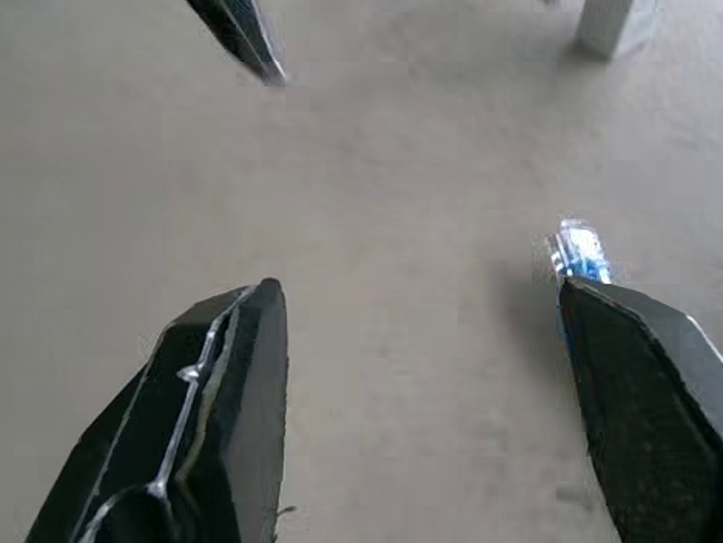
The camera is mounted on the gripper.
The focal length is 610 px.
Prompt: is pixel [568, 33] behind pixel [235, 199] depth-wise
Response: Yes

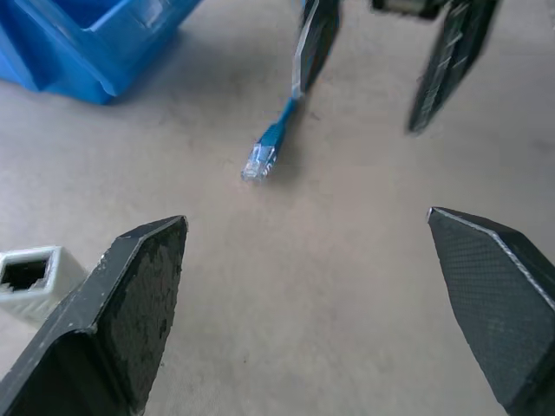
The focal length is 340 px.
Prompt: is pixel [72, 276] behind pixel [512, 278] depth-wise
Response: Yes

